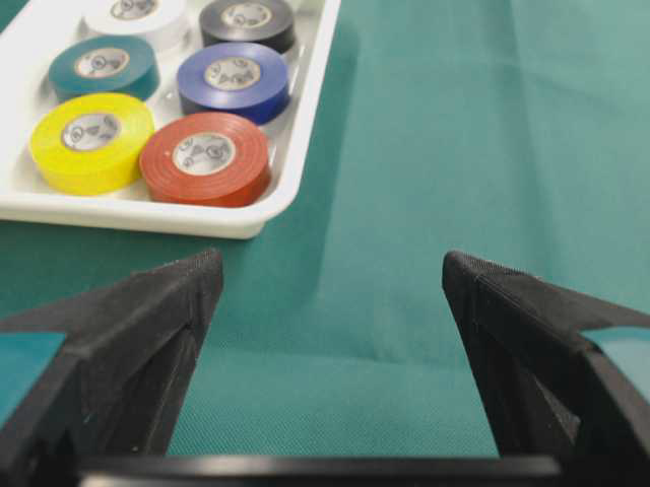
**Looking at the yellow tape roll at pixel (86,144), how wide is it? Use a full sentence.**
The yellow tape roll at pixel (86,144) is approximately 7.2 cm in width.

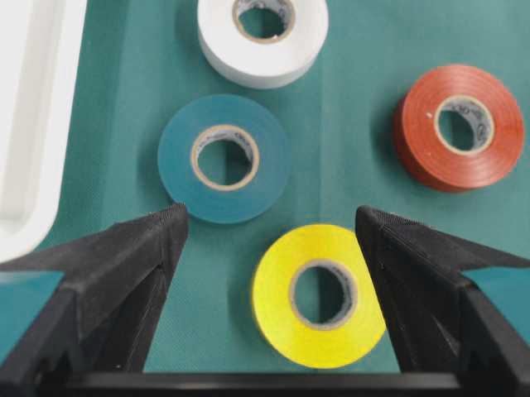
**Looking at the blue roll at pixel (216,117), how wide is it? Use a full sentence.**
The blue roll at pixel (216,117) is approximately 7.1 cm in width.

